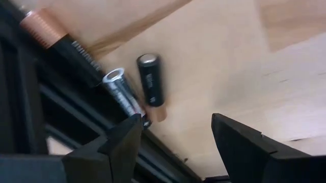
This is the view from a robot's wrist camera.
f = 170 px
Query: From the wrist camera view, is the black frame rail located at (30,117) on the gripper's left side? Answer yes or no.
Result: yes
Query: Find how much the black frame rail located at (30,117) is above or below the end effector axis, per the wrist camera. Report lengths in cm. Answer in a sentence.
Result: Offset is 1.9 cm up.
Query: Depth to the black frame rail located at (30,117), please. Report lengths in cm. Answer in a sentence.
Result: The depth is 7.6 cm.
